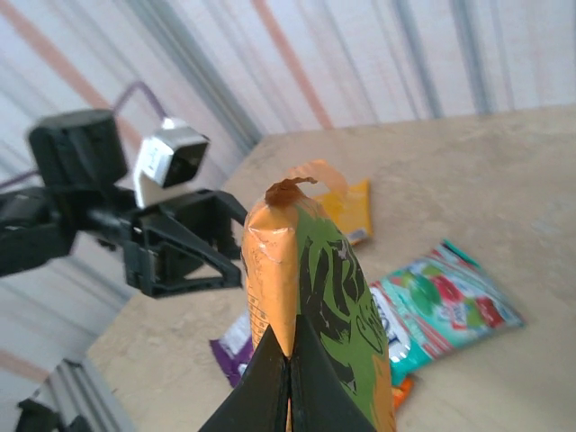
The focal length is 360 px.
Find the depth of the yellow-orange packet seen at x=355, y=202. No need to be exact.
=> That's 59 centimeters.
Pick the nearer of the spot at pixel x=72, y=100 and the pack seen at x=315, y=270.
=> the pack seen at x=315, y=270
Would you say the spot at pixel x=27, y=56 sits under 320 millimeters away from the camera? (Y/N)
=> N
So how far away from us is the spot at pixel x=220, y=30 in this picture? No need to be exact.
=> It's roughly 80 centimeters from the lens.
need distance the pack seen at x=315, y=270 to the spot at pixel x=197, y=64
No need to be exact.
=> Approximately 94 centimeters.
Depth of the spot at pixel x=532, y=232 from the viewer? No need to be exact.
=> 41 centimeters.
